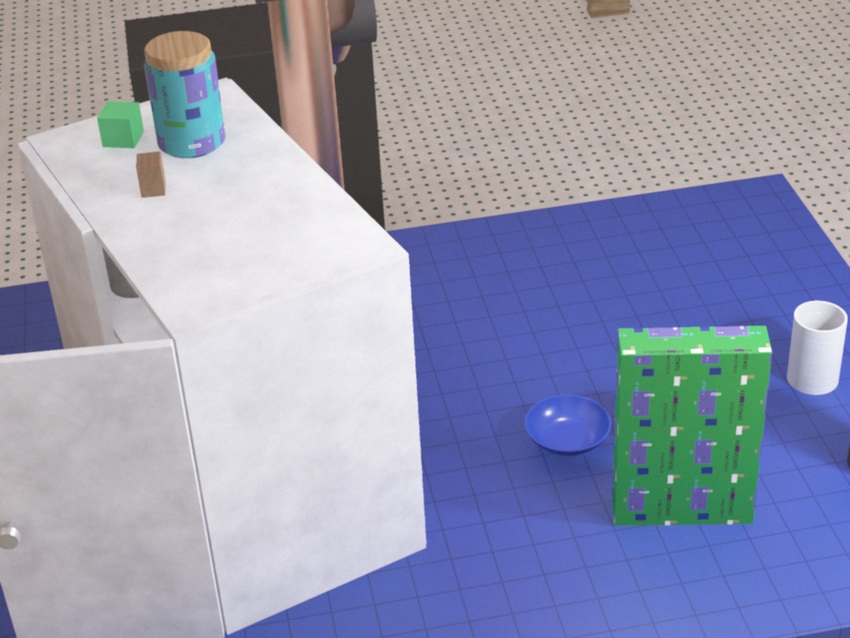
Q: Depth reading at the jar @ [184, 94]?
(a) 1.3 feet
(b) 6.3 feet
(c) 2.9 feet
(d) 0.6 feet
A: (b) 6.3 feet
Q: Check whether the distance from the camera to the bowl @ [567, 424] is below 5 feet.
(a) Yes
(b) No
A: (b) No
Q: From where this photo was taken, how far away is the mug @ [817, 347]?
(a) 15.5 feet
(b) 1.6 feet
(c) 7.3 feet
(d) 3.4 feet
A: (c) 7.3 feet
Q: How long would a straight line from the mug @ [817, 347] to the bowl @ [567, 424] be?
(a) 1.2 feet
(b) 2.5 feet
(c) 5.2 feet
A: (a) 1.2 feet
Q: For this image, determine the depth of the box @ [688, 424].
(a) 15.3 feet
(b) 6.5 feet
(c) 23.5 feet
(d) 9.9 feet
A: (b) 6.5 feet
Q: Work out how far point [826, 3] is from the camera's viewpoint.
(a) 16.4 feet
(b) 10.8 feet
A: (a) 16.4 feet
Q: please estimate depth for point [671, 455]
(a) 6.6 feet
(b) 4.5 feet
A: (a) 6.6 feet
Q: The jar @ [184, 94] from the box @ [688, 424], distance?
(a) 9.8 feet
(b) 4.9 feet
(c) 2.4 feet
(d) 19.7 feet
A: (c) 2.4 feet
